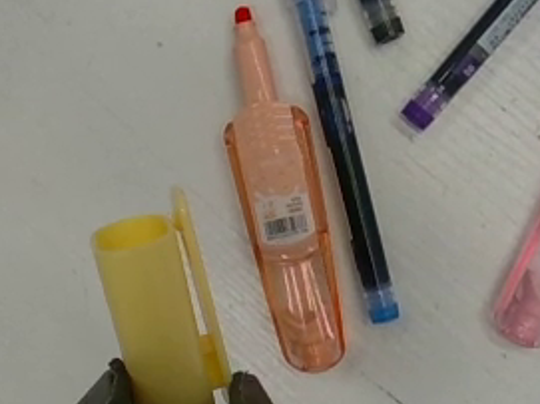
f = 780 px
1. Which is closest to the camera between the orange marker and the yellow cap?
The yellow cap is the nearer one.
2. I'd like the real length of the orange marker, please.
It measures roughly 0.116 m.
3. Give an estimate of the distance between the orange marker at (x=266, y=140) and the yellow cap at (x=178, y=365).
Estimated: 0.124 m.
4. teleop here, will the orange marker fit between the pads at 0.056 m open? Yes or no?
Yes.
